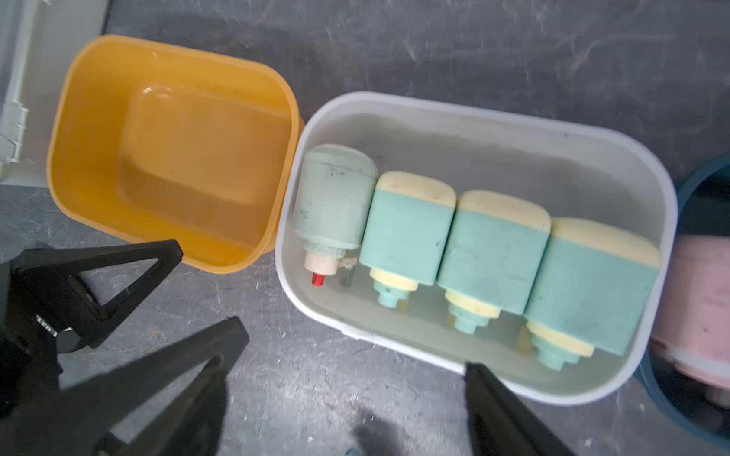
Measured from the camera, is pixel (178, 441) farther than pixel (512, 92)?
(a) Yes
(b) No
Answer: (b) No
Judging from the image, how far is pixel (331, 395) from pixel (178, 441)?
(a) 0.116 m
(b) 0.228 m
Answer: (b) 0.228 m
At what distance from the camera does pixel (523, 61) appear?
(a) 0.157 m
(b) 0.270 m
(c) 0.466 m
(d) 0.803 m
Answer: (b) 0.270 m
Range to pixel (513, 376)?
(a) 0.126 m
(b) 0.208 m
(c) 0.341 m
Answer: (b) 0.208 m
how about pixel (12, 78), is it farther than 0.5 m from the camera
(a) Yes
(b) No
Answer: (b) No
